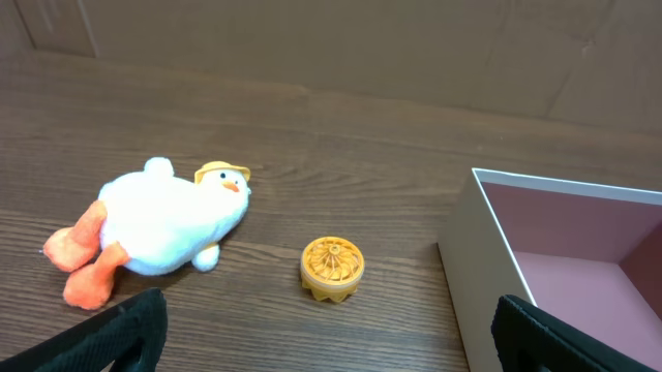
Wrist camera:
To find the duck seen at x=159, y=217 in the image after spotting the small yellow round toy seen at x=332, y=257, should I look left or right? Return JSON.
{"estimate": "left"}
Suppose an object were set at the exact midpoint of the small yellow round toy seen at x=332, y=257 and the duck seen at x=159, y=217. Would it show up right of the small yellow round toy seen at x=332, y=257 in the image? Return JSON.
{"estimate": "no"}
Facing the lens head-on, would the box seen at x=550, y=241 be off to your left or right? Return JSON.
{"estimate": "left"}
